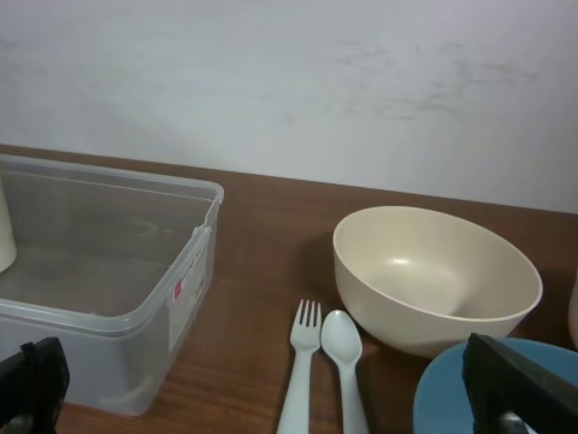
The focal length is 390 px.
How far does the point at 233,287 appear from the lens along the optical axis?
0.384 meters

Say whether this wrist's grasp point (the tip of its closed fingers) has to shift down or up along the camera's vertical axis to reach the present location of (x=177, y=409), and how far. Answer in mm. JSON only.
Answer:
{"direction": "down", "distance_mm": 98}

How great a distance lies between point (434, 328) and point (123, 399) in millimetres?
213

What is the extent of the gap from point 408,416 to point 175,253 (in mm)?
244

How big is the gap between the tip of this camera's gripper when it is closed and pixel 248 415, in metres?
0.200

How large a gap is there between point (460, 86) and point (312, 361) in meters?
0.428

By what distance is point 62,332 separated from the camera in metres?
0.198

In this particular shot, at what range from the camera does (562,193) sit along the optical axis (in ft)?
1.966

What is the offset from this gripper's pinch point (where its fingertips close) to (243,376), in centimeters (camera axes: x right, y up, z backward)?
(-2.6, -8.6, -19.8)

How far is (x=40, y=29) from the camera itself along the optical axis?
1.850 feet

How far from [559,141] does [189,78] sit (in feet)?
1.739

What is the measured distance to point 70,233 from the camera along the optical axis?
1.260 feet

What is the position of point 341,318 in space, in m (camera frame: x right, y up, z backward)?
(0.044, -0.087, -0.338)

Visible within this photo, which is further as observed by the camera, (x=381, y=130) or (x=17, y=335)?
(x=381, y=130)

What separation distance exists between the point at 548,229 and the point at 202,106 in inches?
20.48

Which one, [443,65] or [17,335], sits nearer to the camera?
[17,335]

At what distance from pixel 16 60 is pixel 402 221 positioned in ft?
2.098

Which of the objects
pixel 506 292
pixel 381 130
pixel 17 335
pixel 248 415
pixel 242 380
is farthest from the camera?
pixel 381 130

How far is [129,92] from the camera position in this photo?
0.596m

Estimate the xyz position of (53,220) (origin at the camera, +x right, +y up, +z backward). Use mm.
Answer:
(-241, -3, -378)

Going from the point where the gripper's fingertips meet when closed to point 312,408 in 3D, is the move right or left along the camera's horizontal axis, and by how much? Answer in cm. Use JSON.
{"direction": "right", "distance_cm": 2.4}

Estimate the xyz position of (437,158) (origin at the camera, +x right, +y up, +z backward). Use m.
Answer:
(0.217, 0.086, -0.595)

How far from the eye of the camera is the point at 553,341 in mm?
365

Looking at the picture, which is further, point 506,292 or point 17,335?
point 506,292

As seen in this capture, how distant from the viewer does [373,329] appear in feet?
1.047

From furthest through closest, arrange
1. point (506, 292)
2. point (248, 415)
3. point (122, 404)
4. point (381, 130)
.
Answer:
point (381, 130)
point (506, 292)
point (248, 415)
point (122, 404)

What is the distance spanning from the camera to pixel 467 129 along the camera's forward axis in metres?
0.571
